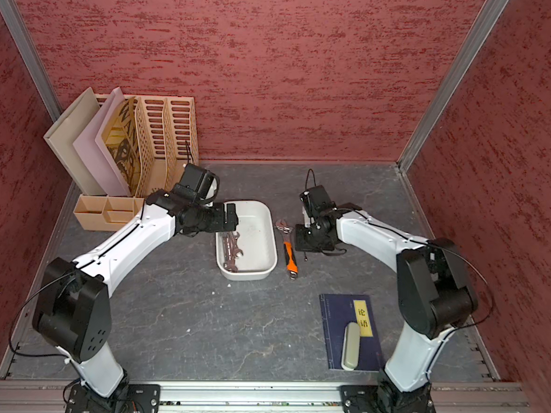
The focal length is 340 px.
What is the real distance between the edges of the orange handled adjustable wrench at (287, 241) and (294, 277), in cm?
10.7
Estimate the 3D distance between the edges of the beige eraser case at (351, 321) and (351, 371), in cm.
11.1
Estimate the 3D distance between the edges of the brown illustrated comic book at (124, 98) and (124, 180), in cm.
24.0
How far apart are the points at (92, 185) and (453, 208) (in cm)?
106.4
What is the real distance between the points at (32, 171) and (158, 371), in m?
0.656
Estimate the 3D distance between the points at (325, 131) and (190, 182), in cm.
66.7
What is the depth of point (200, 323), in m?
0.869
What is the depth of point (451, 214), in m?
1.014
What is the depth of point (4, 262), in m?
0.859
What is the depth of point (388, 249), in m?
0.562
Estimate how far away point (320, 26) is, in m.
0.883
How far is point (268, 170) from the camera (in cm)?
121.6
